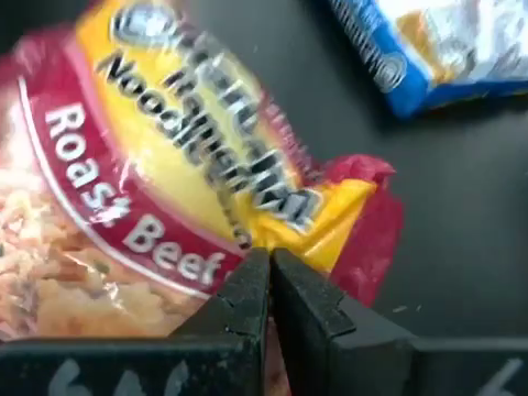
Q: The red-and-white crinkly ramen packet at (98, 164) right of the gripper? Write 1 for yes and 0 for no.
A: 0
